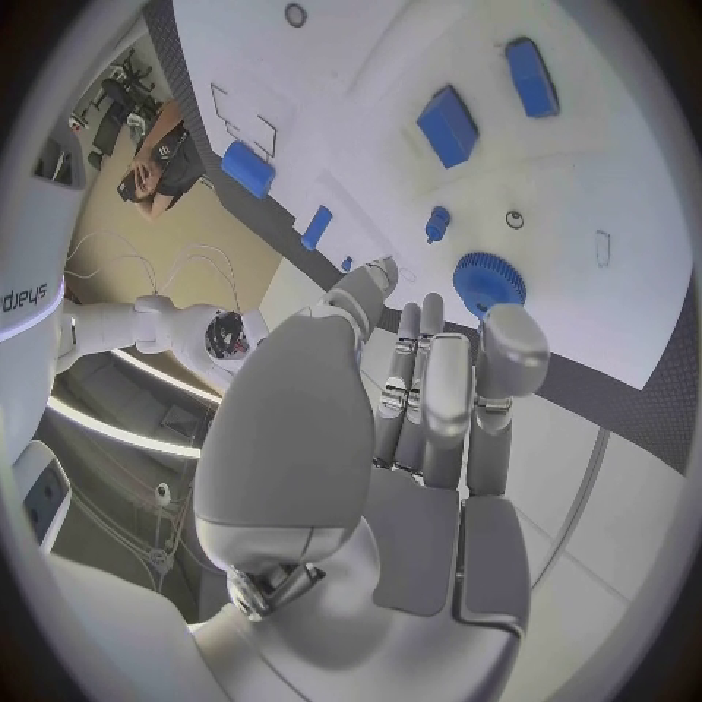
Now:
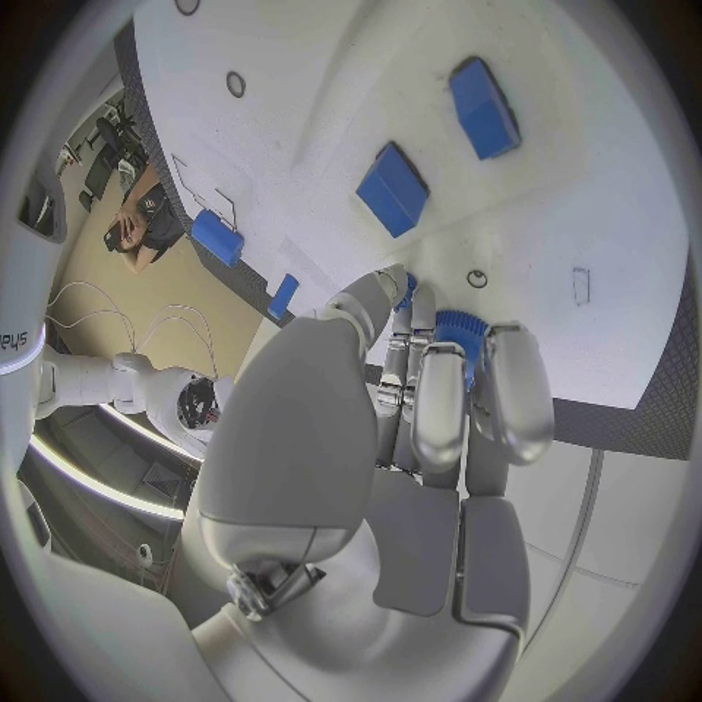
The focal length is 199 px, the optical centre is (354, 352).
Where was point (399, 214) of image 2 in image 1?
[455, 146]
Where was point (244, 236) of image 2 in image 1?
[277, 168]
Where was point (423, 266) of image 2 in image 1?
[464, 205]
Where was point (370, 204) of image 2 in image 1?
[428, 134]
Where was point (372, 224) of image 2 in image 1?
[419, 158]
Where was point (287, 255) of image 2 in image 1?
[324, 185]
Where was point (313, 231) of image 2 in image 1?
[357, 162]
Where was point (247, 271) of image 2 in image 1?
[275, 207]
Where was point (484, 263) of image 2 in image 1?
[522, 207]
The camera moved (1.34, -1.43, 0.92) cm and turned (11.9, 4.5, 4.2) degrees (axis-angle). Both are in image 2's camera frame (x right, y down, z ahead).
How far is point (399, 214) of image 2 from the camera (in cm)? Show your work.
Same point in image 1: (455, 146)
Lens distortion: too large to triangulate
Depth by eye ≈ 6.0 cm
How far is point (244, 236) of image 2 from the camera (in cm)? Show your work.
Same point in image 1: (277, 168)
Lens distortion: too large to triangulate
Depth by eye ≈ 19.3 cm
